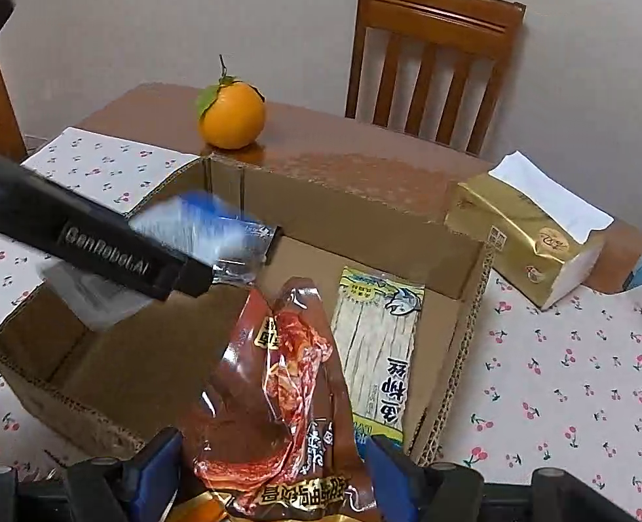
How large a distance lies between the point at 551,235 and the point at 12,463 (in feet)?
1.50

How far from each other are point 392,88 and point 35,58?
1409 millimetres

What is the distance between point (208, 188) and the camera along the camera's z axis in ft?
1.38

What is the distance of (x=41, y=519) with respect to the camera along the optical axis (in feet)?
0.23

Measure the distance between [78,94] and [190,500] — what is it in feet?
6.24

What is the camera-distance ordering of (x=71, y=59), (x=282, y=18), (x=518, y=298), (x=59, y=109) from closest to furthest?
(x=518, y=298)
(x=282, y=18)
(x=71, y=59)
(x=59, y=109)

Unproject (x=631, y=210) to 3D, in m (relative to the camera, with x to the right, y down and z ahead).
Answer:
(0.849, -0.166, 1.138)

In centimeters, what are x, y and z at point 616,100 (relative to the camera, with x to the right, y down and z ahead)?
(72.5, -41.4, 99.1)

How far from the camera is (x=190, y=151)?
54.2 centimetres

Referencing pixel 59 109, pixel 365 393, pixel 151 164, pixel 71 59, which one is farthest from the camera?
pixel 59 109

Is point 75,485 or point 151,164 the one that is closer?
point 75,485

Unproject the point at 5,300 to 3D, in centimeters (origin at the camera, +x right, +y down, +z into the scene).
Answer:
(-27.0, 2.6, 35.7)

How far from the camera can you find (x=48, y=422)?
10.42 inches

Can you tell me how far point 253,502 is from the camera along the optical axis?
4.30 inches

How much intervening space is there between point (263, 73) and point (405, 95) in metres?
0.42

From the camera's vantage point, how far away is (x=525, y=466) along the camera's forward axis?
296mm

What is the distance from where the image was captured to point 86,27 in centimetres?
141.8

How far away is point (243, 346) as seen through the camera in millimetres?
138

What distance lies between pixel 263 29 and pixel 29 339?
119.8 centimetres

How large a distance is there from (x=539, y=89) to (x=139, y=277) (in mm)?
1171

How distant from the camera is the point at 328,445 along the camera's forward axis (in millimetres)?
120

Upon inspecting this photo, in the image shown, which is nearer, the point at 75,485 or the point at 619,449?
the point at 75,485

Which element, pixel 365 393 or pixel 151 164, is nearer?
pixel 365 393
